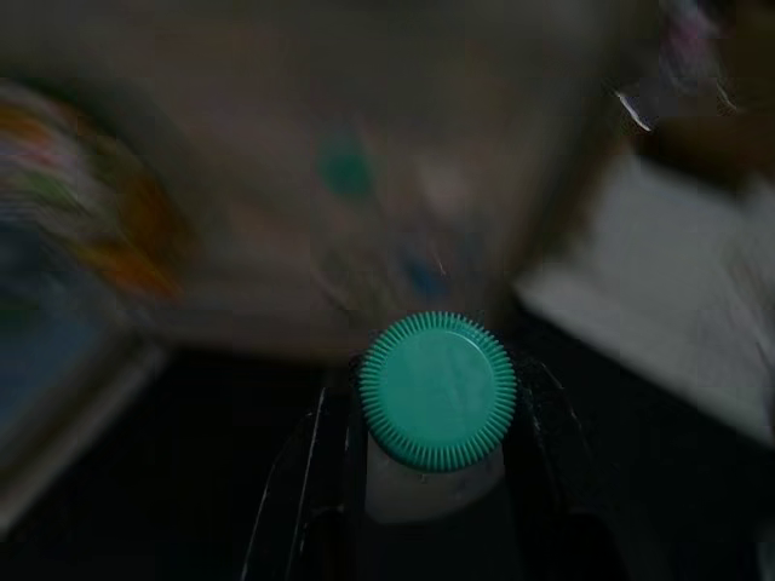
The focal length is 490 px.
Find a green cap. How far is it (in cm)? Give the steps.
Location: (438, 389)
Edge pixels: (437, 312), (437, 471)
Size in the image = 471 − 312 = 159 px
Actual size ≈ 3.0 cm
Distance from the camera = focal length × actual size / size in the image = 490 × 3.0 / 159 = 9.2 cm
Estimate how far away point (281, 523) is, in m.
0.067
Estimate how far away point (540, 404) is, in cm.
8.4
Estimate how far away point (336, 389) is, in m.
0.092
